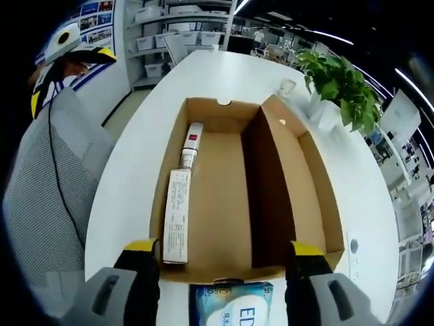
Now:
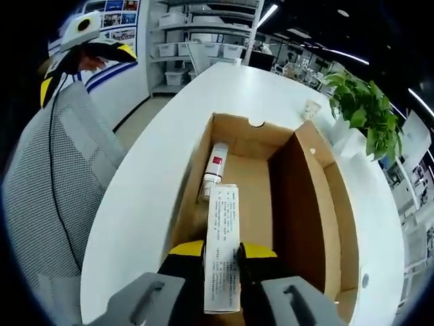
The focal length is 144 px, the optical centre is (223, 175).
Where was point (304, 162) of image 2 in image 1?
[269, 131]
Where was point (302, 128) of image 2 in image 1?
[268, 101]
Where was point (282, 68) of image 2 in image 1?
[263, 50]
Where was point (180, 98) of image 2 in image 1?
[159, 89]
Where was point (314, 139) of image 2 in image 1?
[284, 111]
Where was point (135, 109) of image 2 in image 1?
[118, 105]
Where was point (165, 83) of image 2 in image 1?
[146, 76]
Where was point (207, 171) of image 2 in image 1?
[185, 147]
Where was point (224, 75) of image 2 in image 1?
[201, 62]
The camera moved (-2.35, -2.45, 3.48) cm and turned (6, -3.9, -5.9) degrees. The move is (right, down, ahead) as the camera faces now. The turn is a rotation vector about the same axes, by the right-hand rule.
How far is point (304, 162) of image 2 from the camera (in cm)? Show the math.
In image 1: (269, 131)
Lens distortion: too large to triangulate
Depth by eye: about 18.9 cm
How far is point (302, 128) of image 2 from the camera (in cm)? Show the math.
In image 1: (268, 101)
Lens distortion: too large to triangulate
Depth by eye: about 22.8 cm
